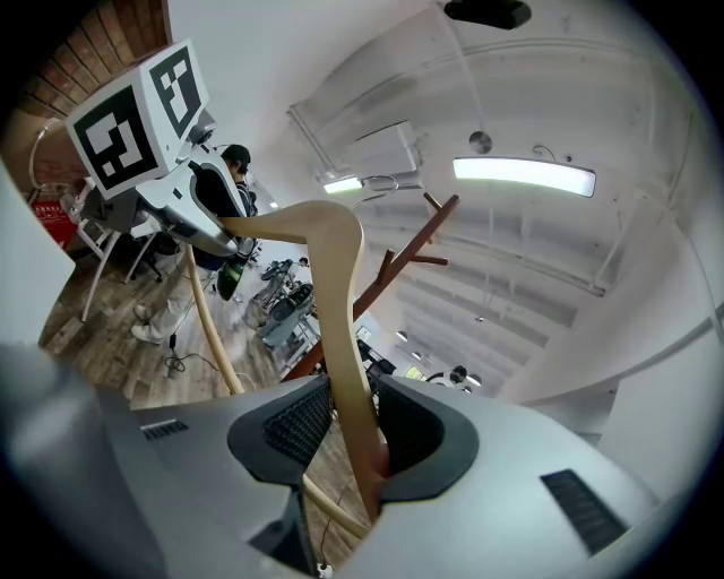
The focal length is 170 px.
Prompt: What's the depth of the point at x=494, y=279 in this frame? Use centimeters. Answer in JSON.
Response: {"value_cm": 270.4}

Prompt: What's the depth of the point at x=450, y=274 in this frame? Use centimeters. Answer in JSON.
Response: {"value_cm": 356.5}

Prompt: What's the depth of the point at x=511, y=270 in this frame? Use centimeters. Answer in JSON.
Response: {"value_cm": 226.0}

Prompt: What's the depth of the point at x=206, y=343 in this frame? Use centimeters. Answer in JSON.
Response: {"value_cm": 135.3}

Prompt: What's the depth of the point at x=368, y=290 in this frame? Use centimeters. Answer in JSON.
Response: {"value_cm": 37.1}

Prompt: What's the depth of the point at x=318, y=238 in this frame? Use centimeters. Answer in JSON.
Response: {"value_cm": 11.4}

